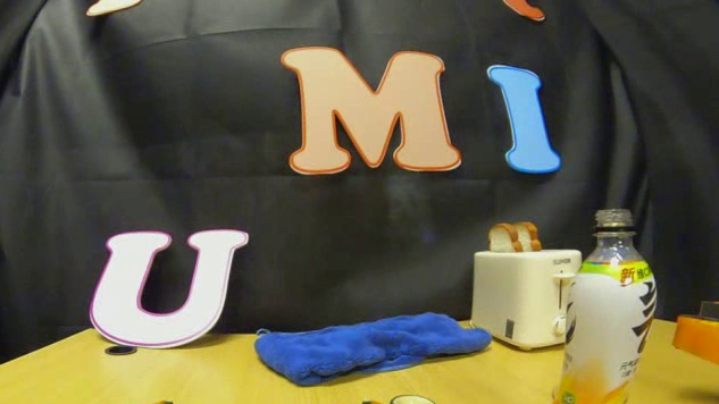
<question>Work out how far point (465, 400) is from the camera's viewpoint. In cm, please.</question>
<answer>30.7 centimeters</answer>
<question>Compute the depth of point (268, 45) in camera coordinates. In cm, please.</question>
<answer>71.9 centimeters</answer>
<question>what is distance of point (370, 19) to the camera
In cm, please.</question>
<answer>78.8 centimeters</answer>
<question>If I'm looking through this camera, how far away is point (481, 279) in cm?</question>
<answer>64.6 centimeters</answer>
<question>What's the distance to point (203, 387) from the camera position in cm?</question>
<answer>32.0 centimeters</answer>
